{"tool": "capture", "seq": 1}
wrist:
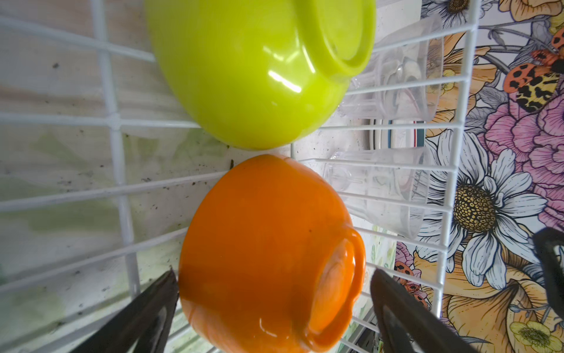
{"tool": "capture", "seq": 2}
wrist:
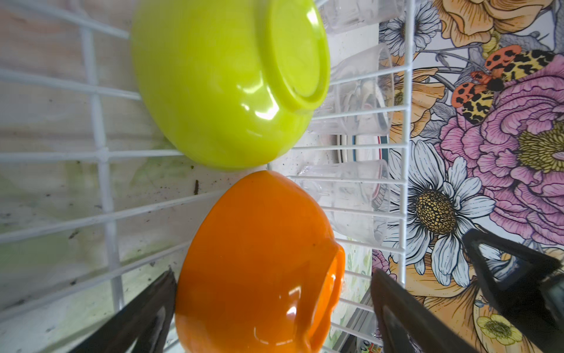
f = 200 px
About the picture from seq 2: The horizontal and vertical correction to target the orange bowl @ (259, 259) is 0.006 m to the left and 0.017 m up.
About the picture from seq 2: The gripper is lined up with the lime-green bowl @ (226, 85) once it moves 0.019 m to the left and 0.080 m up.
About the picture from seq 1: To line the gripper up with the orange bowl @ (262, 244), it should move 0.004 m to the left and 0.023 m up.
